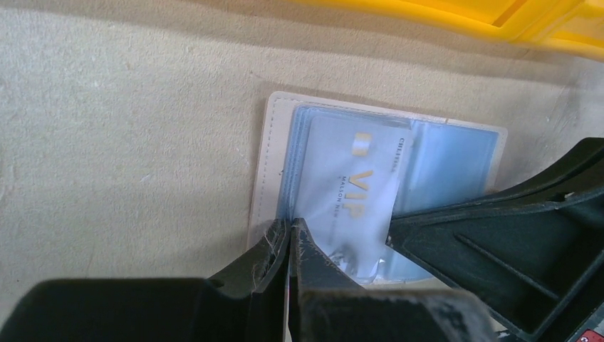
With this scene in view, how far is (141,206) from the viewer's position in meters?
0.13

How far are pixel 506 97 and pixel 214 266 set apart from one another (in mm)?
202

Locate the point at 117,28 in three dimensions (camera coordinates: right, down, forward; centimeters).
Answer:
(-7.0, -5.4, 11.2)

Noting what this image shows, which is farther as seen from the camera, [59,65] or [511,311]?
[511,311]

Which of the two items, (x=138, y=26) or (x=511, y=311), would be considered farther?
(x=511, y=311)

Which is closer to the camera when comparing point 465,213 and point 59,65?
point 59,65

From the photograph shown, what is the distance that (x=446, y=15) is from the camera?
12.5 cm

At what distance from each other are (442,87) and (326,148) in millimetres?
81

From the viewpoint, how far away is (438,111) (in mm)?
177

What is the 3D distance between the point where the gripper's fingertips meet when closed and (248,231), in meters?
0.02

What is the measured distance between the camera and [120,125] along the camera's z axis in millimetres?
120

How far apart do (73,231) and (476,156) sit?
217 millimetres

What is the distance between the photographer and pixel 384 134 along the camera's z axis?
160mm

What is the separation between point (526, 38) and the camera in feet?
0.47

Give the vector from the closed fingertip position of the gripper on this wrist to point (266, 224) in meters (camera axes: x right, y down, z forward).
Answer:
(-0.012, 0.000, 0.004)

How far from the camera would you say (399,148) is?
0.17m

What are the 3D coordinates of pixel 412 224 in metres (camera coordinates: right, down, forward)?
(0.055, 0.026, 0.158)

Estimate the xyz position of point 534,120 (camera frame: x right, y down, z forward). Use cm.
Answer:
(15.8, -3.7, 21.0)

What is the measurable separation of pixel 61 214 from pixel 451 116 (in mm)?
200

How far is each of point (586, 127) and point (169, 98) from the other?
293mm

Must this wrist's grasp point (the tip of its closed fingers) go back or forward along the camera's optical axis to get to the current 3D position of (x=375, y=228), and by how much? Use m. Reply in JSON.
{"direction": "forward", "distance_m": 0.021}

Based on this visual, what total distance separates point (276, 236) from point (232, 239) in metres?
0.04

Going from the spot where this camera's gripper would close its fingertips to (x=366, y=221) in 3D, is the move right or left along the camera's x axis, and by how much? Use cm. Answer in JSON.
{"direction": "right", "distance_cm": 4.0}

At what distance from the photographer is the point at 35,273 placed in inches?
4.80

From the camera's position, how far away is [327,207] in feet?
0.51
